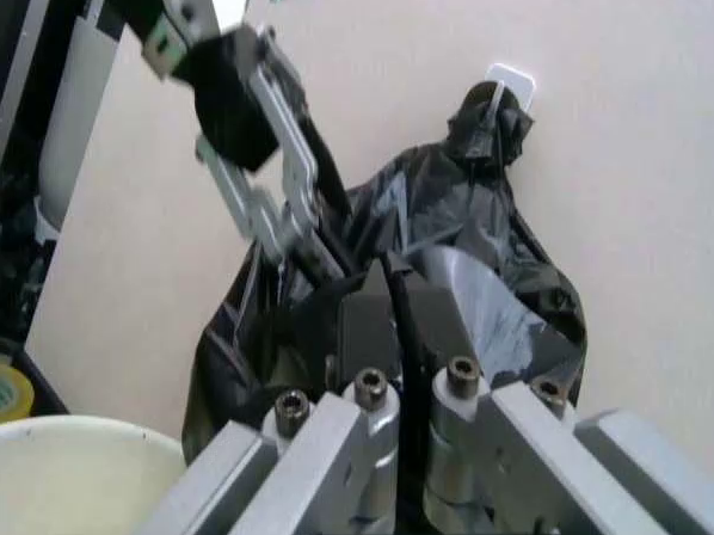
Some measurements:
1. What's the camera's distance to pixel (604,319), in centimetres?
36.1 cm
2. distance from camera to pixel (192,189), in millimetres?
559 mm
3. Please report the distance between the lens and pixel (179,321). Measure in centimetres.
55.0 cm
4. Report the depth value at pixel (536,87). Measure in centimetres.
39.8 cm
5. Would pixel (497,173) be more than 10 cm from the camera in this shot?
yes
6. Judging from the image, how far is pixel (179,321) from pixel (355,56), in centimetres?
36.6 cm
